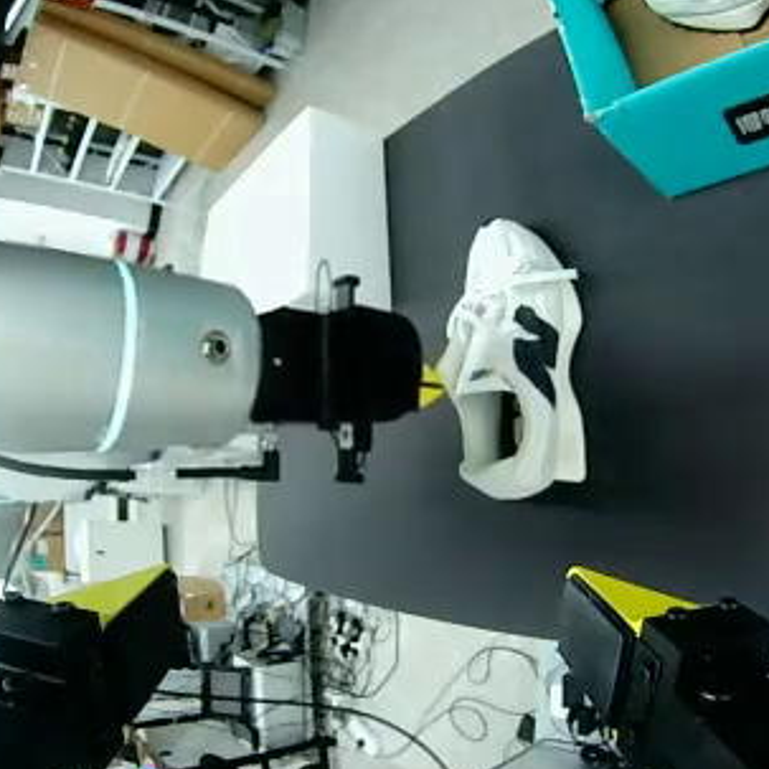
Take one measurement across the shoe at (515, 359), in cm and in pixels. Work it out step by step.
Real span: about 12.7 cm
Endpoints: (440, 362), (569, 358)
Apparent span = sqrt((569 - 440)^2 + (362 - 358)^2) = 129 px
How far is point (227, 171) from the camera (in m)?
3.667
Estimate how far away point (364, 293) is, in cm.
70.9
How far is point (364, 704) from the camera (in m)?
1.810
